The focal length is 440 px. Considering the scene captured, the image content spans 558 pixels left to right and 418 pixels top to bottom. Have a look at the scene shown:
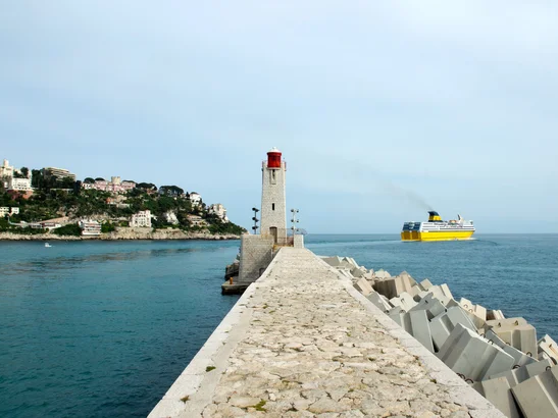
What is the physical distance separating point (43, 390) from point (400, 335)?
7.84 m

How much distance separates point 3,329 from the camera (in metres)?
14.5

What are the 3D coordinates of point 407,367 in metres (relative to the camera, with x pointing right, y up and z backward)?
(1.31, -1.62, -4.50)

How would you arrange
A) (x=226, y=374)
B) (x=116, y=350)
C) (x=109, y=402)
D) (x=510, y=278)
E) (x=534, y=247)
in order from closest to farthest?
(x=226, y=374)
(x=109, y=402)
(x=116, y=350)
(x=510, y=278)
(x=534, y=247)

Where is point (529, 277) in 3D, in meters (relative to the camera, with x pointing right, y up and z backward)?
(15.99, -4.40, -28.21)

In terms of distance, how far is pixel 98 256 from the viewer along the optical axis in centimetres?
5387

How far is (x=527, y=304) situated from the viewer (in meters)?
18.8

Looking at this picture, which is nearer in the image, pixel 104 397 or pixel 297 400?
pixel 297 400

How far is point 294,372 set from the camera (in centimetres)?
432

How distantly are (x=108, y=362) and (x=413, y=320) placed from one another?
25.4ft

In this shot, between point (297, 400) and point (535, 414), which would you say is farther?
point (535, 414)

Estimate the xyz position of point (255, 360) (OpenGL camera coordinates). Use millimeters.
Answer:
(-251, -1620, -4688)

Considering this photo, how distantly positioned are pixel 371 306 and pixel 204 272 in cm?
2829

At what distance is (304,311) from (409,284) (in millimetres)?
8156

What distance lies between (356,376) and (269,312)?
3155mm

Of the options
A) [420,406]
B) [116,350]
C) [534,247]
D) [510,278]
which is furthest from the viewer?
[534,247]

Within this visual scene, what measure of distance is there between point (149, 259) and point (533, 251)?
169ft

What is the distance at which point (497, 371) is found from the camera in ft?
19.3

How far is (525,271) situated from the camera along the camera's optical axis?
105ft

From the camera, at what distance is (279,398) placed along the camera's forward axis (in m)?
3.70

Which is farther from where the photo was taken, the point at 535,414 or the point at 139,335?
the point at 139,335

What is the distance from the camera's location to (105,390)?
9.22 meters

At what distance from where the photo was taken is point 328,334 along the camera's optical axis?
19.0 feet
